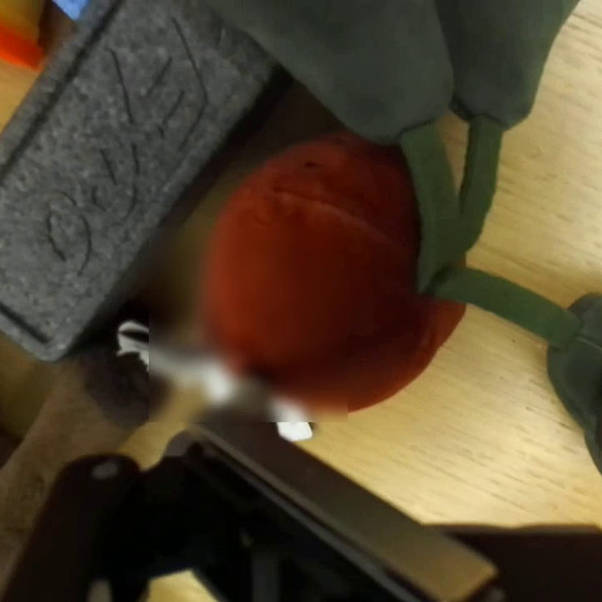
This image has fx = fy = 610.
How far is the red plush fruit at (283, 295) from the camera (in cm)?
15.1
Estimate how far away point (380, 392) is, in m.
0.15
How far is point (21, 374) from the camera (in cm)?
24.8
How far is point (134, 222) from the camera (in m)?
0.17
